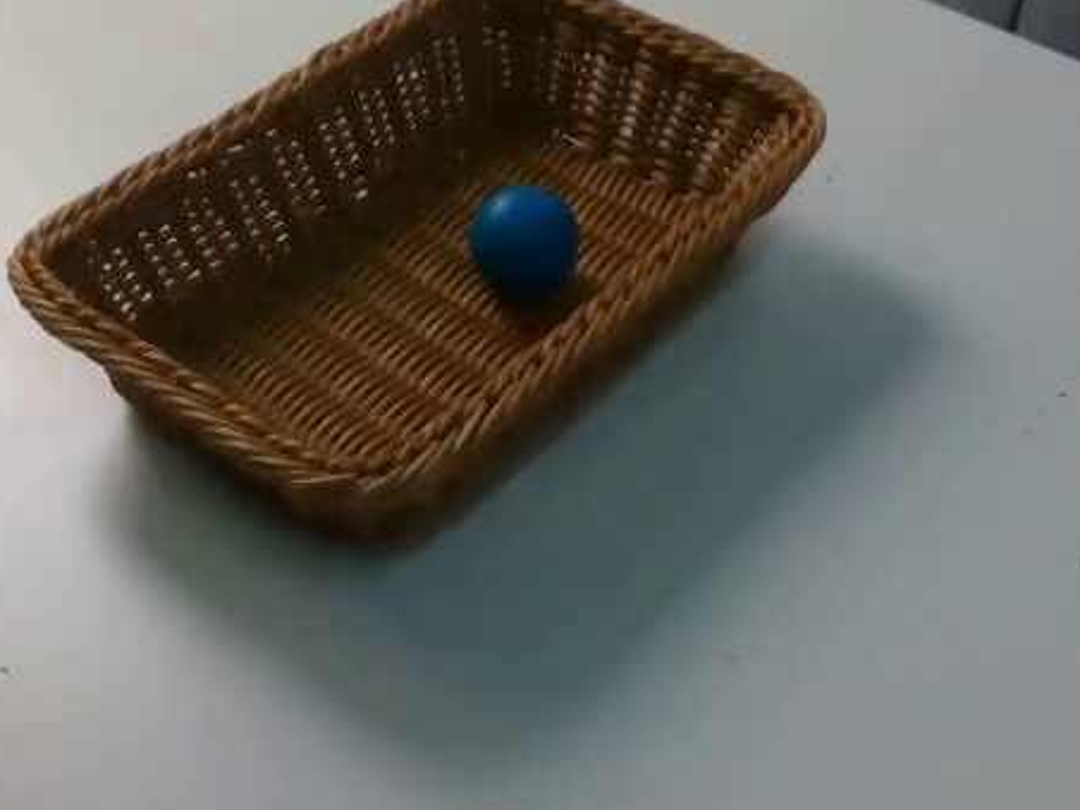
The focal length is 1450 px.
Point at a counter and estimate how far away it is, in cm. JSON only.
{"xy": [866, 639], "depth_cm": 50.3}
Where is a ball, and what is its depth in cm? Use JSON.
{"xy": [524, 242], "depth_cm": 57.3}
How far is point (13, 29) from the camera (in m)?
0.75
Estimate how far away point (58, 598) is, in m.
0.51
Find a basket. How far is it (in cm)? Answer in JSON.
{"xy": [414, 232], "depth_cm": 63.1}
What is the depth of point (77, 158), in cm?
68.0
